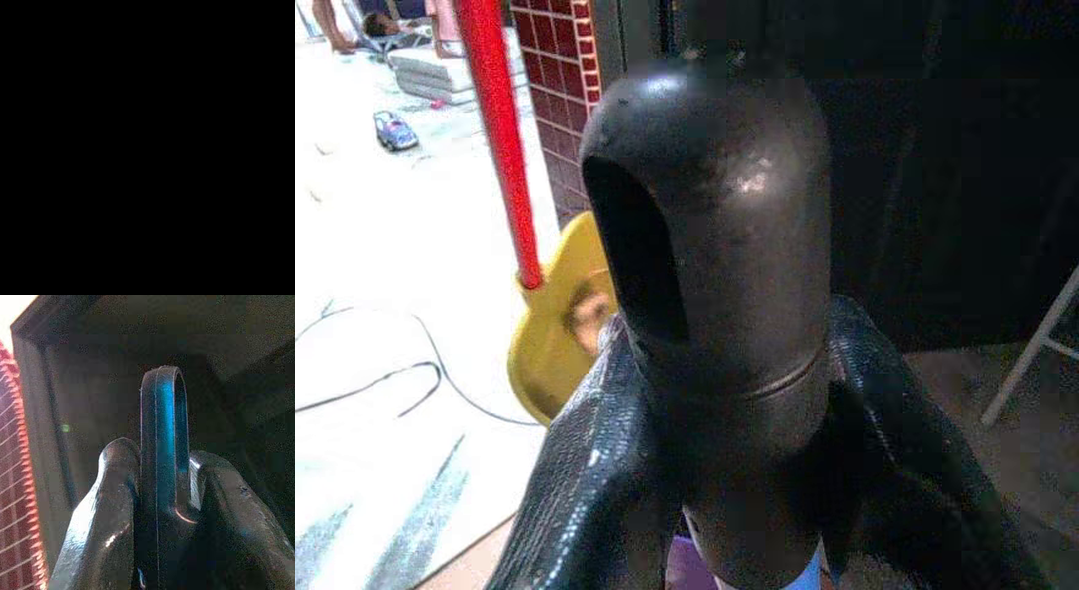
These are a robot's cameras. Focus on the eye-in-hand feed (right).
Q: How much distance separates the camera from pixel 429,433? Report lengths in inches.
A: Around 40.2 inches
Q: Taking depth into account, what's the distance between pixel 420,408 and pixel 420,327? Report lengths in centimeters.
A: Around 27.5 centimeters
